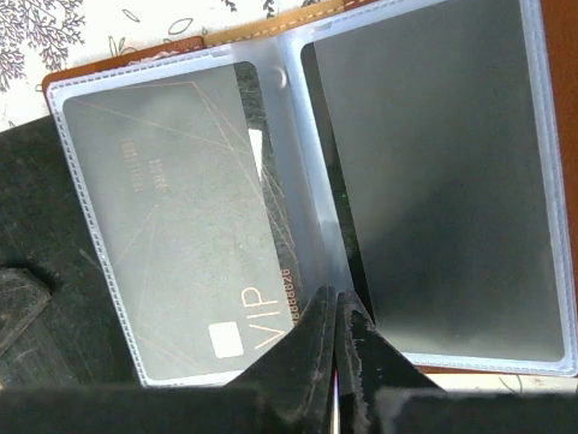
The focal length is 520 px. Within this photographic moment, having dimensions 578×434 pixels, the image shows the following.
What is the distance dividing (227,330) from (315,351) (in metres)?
0.07

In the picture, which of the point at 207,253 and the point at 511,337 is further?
the point at 207,253

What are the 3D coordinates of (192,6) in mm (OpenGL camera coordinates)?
(-27, 60, -154)

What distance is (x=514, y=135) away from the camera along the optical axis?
11.0 cm

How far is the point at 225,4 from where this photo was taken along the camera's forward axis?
5.90 inches

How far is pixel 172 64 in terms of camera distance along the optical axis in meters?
0.14

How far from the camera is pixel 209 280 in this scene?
0.497 feet

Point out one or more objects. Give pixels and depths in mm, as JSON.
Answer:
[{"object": "grey VIP card", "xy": [174, 232], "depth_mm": 150}]

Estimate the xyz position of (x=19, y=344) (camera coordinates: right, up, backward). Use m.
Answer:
(-0.078, -0.037, -0.158)

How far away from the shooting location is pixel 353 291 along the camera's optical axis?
14.7 centimetres

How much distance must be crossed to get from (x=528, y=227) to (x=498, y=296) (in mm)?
19

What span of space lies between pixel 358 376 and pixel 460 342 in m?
0.06

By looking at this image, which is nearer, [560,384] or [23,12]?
[560,384]

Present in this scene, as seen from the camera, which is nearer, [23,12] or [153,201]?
[153,201]

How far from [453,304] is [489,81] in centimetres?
5.5

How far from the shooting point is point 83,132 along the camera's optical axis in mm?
149

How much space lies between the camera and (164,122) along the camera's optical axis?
14.2cm

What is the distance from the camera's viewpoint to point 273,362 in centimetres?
9.0
